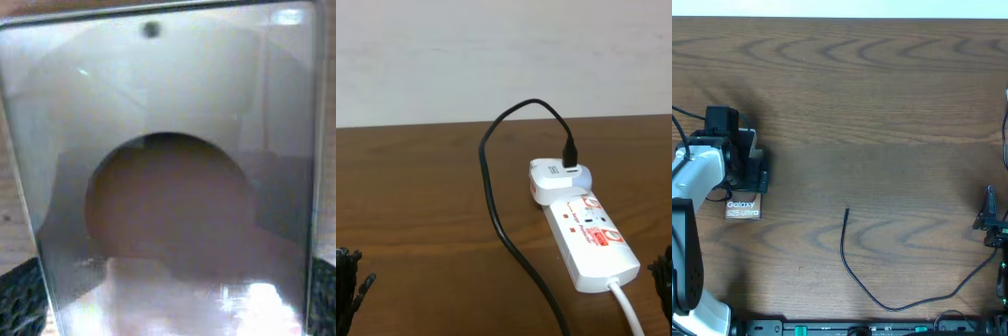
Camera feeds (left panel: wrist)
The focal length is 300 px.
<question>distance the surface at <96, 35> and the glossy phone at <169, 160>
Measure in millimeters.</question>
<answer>About 36 millimeters</answer>
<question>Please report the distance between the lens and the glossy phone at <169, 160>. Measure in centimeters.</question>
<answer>About 8.2 centimeters</answer>
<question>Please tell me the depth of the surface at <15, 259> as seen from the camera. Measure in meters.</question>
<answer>About 0.097 meters</answer>
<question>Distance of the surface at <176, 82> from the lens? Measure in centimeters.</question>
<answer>About 7.6 centimeters</answer>
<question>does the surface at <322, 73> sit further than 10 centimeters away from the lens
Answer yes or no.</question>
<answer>No</answer>
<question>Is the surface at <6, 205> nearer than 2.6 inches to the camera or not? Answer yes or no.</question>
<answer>No</answer>
